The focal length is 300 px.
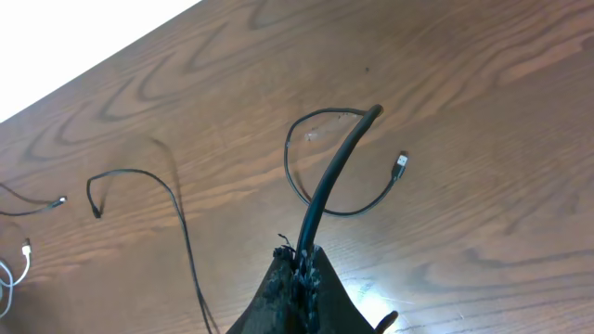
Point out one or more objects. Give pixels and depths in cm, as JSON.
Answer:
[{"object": "small plug", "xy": [400, 162], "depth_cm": 41.5}]

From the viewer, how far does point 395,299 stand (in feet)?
1.33

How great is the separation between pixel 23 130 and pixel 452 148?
802 mm

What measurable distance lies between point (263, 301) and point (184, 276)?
1.589 feet

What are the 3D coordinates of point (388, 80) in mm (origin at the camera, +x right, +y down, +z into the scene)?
(136, -122, 432)

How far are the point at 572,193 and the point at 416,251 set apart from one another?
19.7cm

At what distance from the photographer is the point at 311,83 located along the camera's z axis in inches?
18.19

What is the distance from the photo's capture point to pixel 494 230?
382mm

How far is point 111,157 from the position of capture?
551 mm

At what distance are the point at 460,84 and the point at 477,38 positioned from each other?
0.07 m

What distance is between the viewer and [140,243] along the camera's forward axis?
0.52 meters

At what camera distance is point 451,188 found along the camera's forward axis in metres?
0.40

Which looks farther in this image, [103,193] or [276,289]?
[103,193]

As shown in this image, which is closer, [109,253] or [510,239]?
[510,239]

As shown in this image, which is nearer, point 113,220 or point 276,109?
point 276,109

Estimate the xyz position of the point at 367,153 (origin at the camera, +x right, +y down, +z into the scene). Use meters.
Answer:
(0.104, -0.017, 0.432)

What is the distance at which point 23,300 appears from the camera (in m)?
0.58

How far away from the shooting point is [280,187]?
462mm
